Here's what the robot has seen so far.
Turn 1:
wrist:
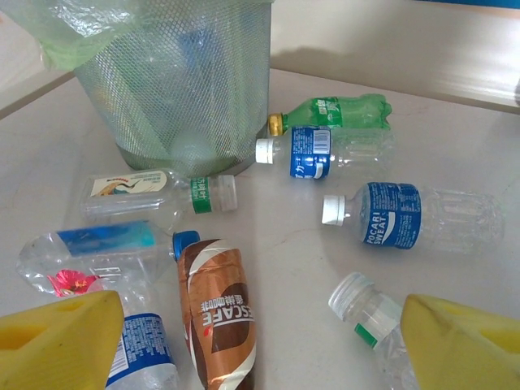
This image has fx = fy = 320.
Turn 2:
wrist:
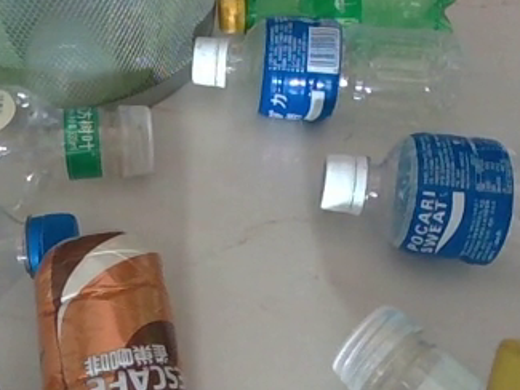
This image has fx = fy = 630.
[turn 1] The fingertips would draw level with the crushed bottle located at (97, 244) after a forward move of eighteen centimetres.
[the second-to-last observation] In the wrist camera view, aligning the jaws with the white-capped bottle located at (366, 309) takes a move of eight centimetres to the right and twelve centimetres down.
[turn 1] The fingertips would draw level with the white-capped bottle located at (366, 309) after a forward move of eleven centimetres.
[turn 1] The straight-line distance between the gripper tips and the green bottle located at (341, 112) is thirty-six centimetres.
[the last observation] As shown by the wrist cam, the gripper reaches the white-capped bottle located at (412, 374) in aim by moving down.
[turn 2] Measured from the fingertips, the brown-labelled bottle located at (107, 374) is sixteen centimetres away.
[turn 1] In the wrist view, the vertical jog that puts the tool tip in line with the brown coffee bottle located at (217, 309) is eleven centimetres down.
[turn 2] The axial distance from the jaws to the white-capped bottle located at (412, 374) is eleven centimetres.
